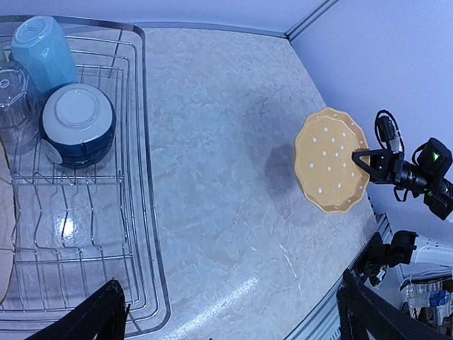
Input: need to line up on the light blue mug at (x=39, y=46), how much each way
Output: left by 9 inches / up by 5 inches
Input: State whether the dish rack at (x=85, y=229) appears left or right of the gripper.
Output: left
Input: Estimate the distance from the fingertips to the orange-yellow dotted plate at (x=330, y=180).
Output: 15 inches
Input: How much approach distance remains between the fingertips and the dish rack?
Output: 7 inches
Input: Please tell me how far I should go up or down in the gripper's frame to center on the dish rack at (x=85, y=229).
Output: down by 5 inches
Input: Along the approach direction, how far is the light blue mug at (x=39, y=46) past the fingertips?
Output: 7 inches
